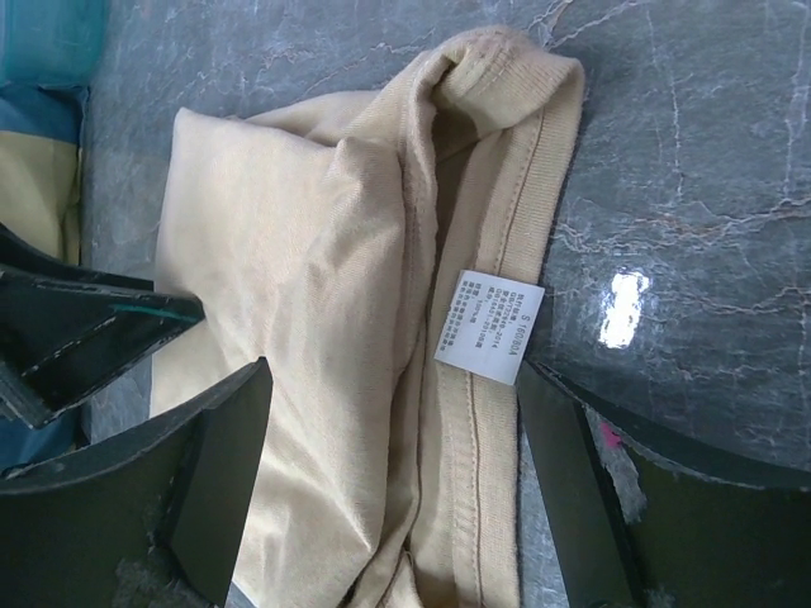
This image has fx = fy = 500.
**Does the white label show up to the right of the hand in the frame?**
yes

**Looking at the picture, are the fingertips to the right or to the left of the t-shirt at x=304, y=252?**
right

